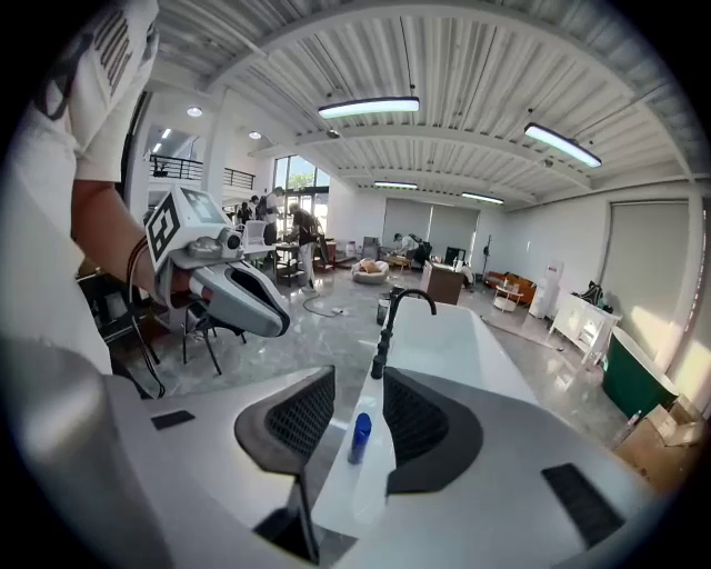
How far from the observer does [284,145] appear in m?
2.423

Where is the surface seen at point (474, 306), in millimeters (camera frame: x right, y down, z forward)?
(2436, 443, 3102)

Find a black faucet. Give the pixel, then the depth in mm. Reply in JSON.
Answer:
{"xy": [394, 310], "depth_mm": 814}

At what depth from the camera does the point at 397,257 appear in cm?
551.9

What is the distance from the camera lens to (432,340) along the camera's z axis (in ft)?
4.543

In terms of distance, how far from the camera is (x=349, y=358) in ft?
4.955

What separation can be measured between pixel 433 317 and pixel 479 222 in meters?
5.050

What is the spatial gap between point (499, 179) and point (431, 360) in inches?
175.99

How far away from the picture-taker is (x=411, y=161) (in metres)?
3.275

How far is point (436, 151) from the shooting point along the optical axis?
261.5 cm

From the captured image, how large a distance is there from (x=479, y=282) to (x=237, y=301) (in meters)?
6.507

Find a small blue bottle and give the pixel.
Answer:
[358, 437]

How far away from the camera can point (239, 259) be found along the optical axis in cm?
21.3

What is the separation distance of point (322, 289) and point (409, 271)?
346.3cm

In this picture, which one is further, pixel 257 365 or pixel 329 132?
pixel 329 132

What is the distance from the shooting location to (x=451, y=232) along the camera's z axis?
4966 mm

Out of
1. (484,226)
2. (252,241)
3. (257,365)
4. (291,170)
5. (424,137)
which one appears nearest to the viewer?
(257,365)

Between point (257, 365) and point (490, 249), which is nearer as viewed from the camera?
point (257, 365)

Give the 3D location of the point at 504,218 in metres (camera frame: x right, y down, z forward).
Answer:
(4.690, -2.149, 4.166)
